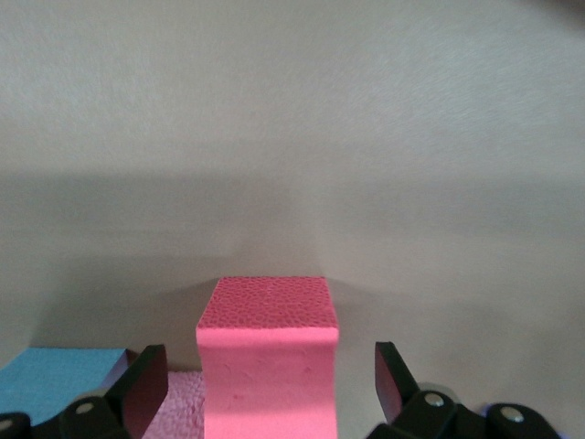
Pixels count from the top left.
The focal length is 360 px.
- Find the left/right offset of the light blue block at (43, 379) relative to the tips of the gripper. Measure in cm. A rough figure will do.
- Left 12 cm.
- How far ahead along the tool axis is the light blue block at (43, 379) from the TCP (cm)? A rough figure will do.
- 2 cm.
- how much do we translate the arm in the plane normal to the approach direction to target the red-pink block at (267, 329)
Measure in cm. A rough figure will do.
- Left 0 cm; up 2 cm.
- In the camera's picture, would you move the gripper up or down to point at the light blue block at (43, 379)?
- Down.
